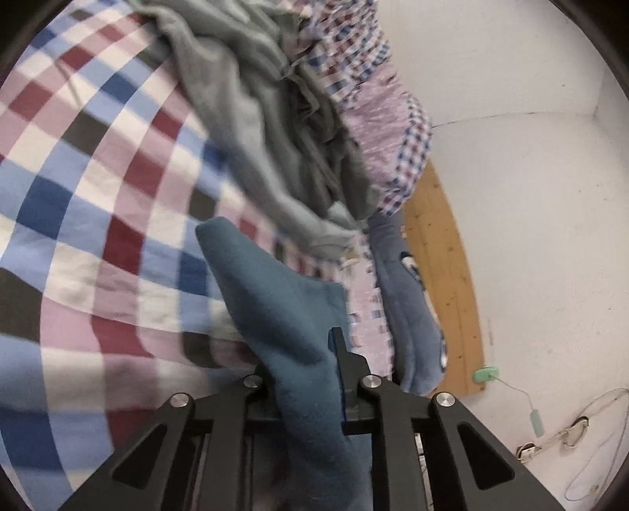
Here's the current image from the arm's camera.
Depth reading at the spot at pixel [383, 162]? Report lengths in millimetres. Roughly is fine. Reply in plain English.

As far as I can tell, the spot at pixel [383, 162] is 624 millimetres from the camera.

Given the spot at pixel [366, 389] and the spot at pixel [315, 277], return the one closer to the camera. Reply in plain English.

The spot at pixel [366, 389] and the spot at pixel [315, 277] differ in depth, and the closer of them is the spot at pixel [366, 389].

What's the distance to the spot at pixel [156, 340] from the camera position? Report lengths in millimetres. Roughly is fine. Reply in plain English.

From the lens, the spot at pixel [156, 340] is about 98 millimetres away.

